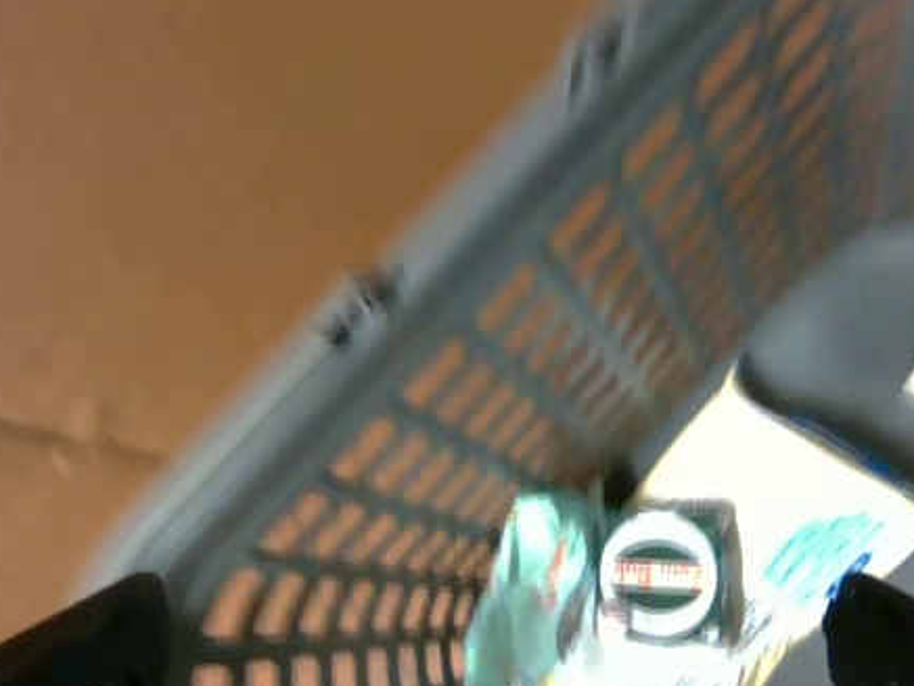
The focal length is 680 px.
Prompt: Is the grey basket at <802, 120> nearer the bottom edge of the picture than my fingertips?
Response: No.

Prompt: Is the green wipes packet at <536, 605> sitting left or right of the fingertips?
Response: Confirmed: right.

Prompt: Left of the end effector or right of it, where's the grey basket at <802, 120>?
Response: I'm going with right.

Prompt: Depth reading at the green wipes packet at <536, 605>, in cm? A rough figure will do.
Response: It's roughly 36 centimetres from the lens.

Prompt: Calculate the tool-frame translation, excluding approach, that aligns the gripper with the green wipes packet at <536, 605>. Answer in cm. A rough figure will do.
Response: Go 2 centimetres to the right and 19 centimetres down.

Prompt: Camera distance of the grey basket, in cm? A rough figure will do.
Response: Estimated at 27 centimetres.

